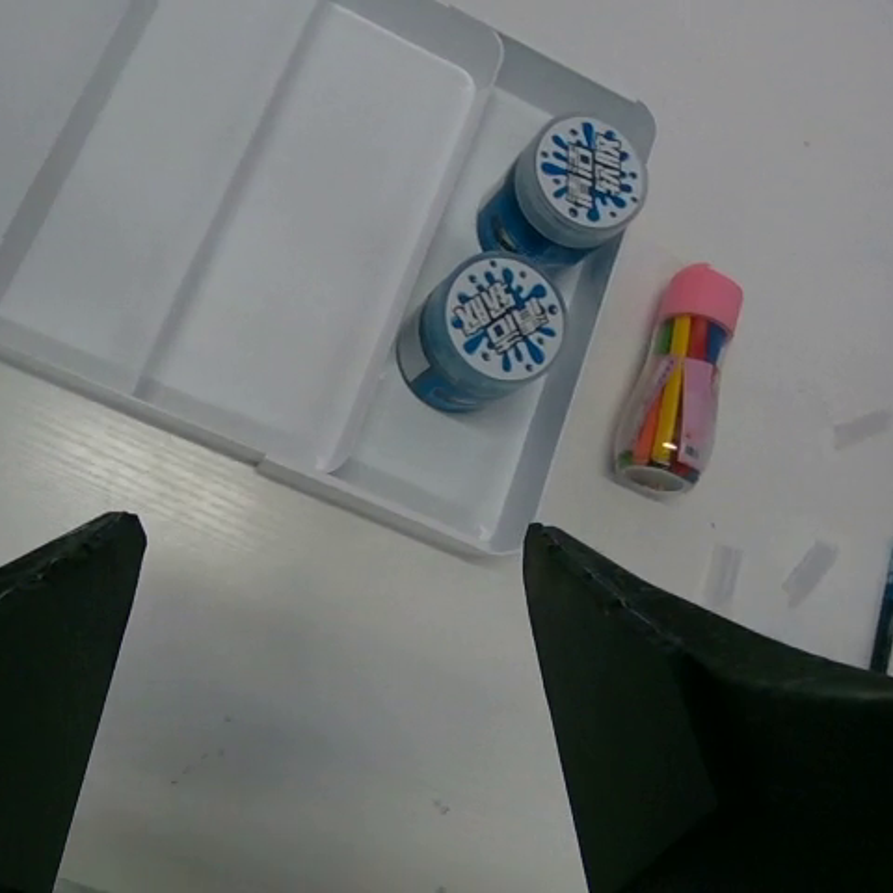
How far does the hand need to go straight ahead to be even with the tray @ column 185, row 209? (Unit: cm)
25.5 centimetres

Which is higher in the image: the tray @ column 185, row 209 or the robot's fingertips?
the tray @ column 185, row 209

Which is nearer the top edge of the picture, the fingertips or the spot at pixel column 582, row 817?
the fingertips

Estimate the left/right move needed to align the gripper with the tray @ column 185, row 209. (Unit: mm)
85 millimetres left

